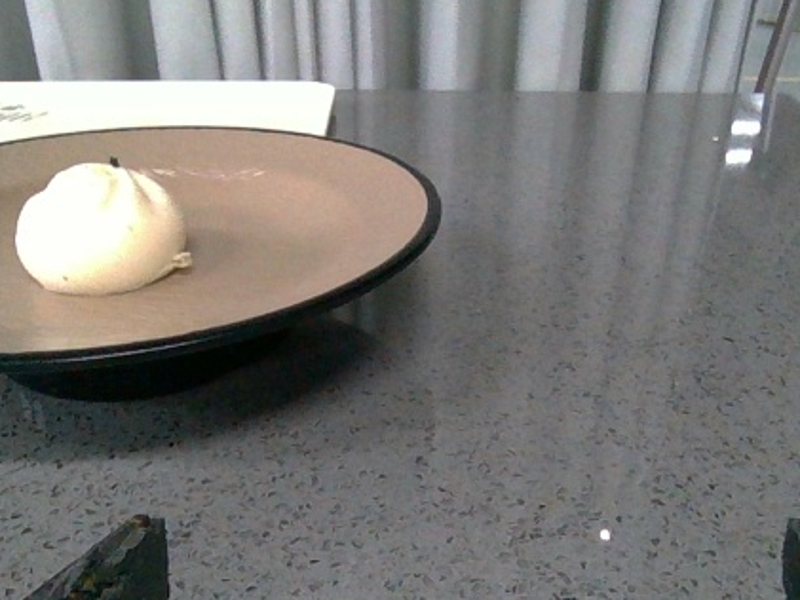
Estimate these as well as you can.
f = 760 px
Is the bun lost if only the left half of the frame is kept?
Answer: No
If the wrist turned the camera toward the bun, would it be turning right or left?
Answer: Left
